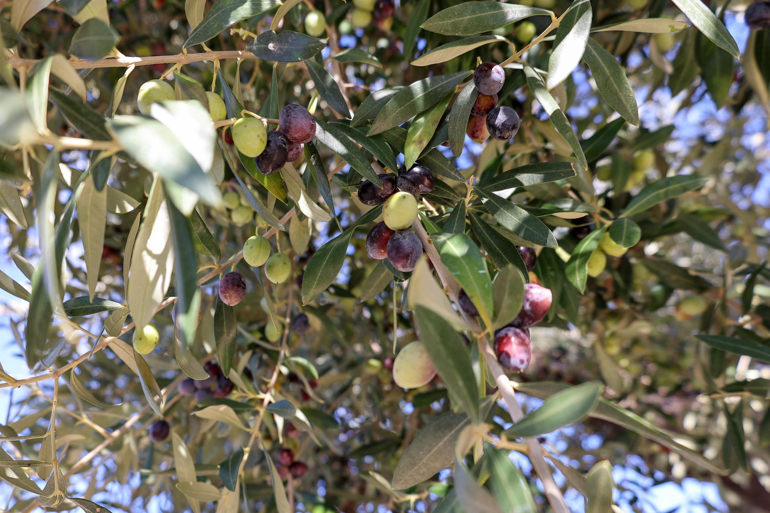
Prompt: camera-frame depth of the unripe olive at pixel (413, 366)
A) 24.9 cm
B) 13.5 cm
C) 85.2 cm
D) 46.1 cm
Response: A

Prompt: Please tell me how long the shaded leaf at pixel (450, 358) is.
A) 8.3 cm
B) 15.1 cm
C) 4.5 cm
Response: C

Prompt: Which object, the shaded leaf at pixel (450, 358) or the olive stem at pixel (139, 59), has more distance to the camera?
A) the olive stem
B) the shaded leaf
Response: A

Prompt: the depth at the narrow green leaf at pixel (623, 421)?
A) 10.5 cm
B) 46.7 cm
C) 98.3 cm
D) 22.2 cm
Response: D

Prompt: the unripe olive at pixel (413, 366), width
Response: 1.8 cm

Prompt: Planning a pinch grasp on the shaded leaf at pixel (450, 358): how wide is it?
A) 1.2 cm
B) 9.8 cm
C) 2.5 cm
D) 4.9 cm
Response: A

